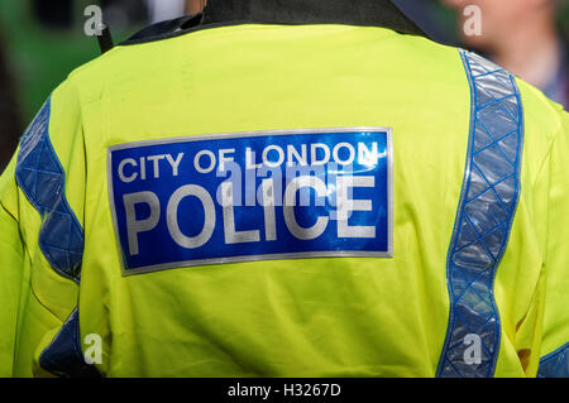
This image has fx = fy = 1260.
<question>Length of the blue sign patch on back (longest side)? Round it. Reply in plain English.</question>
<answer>Around 0.3 meters, longest side.</answer>
